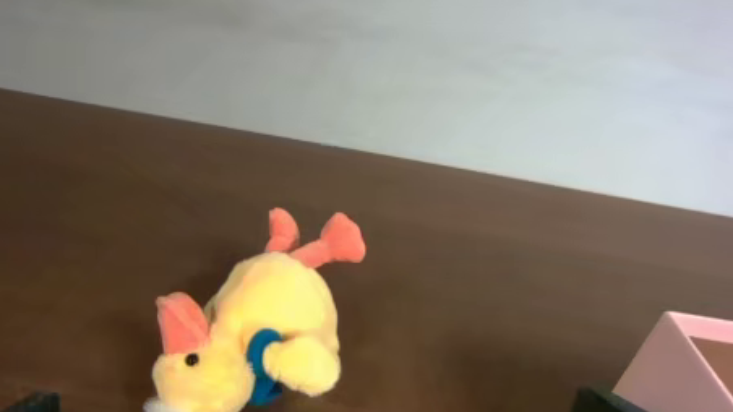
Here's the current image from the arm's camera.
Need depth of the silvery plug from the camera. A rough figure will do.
I can't spot any silvery plug.

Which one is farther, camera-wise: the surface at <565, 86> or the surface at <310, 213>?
Looks like the surface at <565, 86>.

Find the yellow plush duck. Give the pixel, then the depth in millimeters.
<248, 343>, 263 mm

